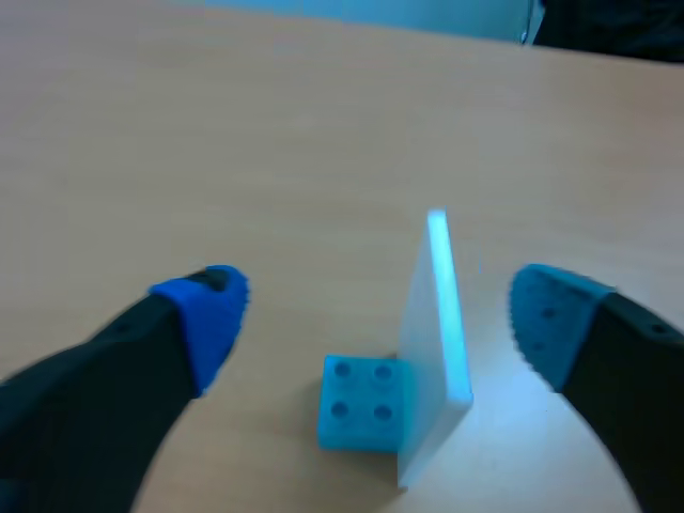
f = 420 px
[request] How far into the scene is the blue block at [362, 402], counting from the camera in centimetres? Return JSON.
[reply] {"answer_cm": 16.0}
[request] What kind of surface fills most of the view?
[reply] A light wooden tabletop
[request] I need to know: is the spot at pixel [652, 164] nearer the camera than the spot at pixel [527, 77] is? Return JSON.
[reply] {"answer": true}
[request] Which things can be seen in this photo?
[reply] A light blue block with four round dots, a thin pale upright panel, and two dark gripper fingers with blue tips can be seen on or above a wooden surface.
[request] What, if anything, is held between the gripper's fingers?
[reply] The gripper isn't holding anything; its fingers are open.
